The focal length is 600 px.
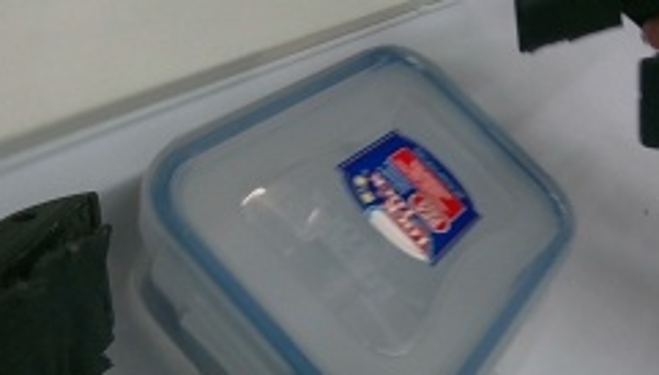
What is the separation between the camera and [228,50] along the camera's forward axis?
8.99 inches

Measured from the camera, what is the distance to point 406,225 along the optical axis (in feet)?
0.52

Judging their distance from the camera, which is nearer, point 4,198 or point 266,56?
point 4,198

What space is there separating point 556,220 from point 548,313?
0.06 meters

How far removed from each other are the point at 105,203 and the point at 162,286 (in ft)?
0.18

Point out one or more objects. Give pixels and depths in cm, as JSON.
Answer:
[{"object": "container", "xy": [354, 250], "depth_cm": 14.8}]

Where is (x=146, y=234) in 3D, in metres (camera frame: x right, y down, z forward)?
(-0.042, 0.011, 0.137)

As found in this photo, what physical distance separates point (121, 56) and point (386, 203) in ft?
0.35

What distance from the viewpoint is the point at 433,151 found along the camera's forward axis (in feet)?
0.60

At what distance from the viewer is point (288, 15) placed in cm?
25.6

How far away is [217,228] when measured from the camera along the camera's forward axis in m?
0.14

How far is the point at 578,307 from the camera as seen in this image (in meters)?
0.25

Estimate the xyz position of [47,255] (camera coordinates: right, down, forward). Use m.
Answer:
(-0.036, 0.009, 0.076)

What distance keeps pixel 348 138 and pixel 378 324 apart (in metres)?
0.06

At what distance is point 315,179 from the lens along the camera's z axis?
0.16 m

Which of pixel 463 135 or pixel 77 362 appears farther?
pixel 463 135

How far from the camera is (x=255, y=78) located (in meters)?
0.24

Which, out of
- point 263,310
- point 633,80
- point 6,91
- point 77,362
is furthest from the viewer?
point 633,80
